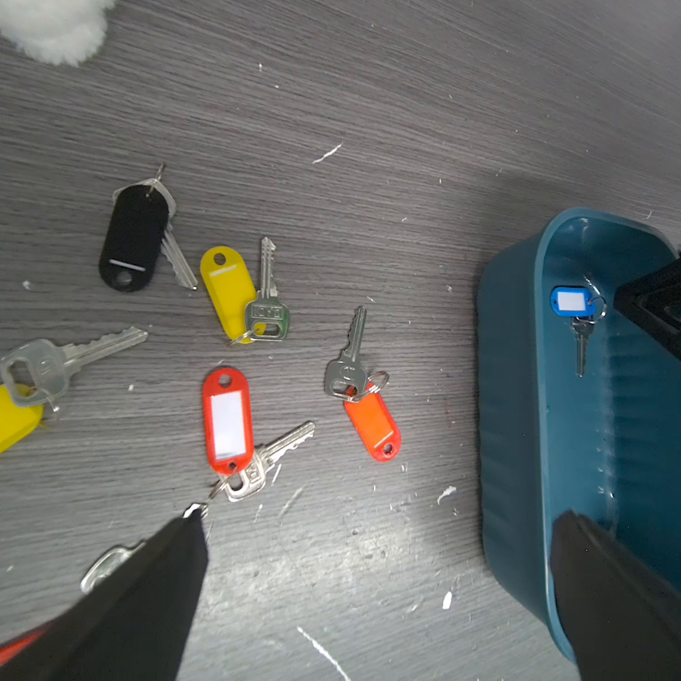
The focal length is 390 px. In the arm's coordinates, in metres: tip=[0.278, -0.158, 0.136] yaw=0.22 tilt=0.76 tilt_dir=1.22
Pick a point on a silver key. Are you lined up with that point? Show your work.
Silver key: at (347, 375)
Going straight down, the gripper lands at: (261, 459)
Offset right in the picture ≈ 0.047 m
Offset up in the picture ≈ 0.042 m
Picture right, in the arm's axes = (cos(yaw), sin(yaw)) = (cos(0.22), sin(0.22)) = (0.976, 0.218)
Picture up, in the arm's axes = (-sin(yaw), cos(yaw)) = (-0.218, 0.976)
Move = offset right × picture right + offset up × picture up = 0.047 × (0.976, 0.218) + 0.042 × (-0.218, 0.976) = (0.037, 0.051) m
Target = tip + move = (0.278, -0.158) + (0.037, 0.051) = (0.315, -0.107) m
Length of the move = √(0.037² + 0.051²) = 0.063 m
Lined up (within 0.02 m)? 0.063 ≥ 0.02, so no
